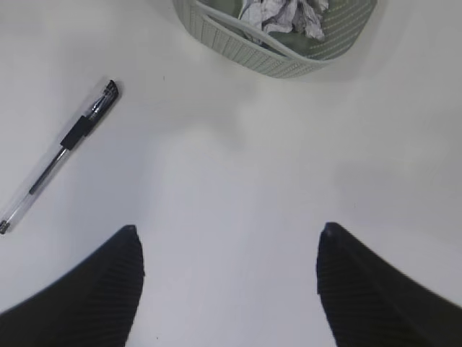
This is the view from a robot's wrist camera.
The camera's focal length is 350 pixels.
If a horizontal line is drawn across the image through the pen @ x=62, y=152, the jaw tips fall below it.
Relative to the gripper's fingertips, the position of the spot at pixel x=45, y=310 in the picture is lower.
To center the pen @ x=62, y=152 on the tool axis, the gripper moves 13.5 cm left and 4.4 cm down.
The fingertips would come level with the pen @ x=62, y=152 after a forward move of 17.6 cm.
